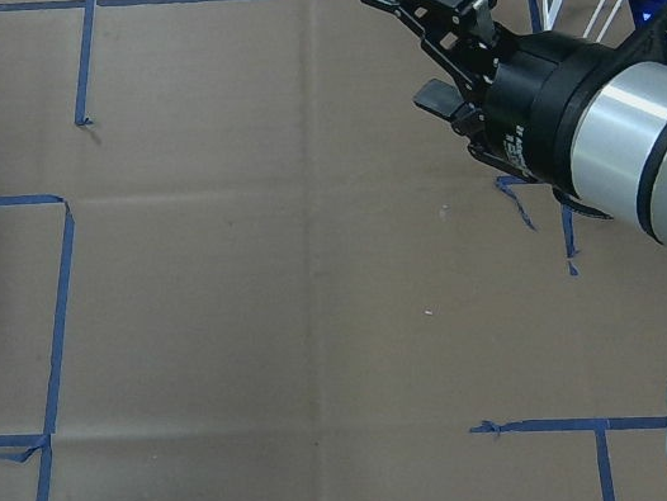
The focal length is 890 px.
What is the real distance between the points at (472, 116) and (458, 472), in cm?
38.7
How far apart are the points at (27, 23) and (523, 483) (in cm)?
70.0
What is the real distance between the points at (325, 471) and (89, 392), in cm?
22.6
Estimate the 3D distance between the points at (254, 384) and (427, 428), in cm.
16.0
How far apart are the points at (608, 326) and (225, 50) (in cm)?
47.9
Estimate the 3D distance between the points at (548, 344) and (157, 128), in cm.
44.2
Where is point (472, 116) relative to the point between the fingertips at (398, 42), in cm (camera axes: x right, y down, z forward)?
3.5, 5.2, -5.9
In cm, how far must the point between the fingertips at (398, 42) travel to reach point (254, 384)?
37.5
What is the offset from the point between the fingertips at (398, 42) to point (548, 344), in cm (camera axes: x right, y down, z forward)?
16.6, 23.1, 24.5
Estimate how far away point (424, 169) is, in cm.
88.6
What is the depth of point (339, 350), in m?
0.814
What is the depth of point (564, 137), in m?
0.421
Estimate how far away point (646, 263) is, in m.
0.832
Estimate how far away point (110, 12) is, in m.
0.989
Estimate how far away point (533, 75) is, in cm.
43.5
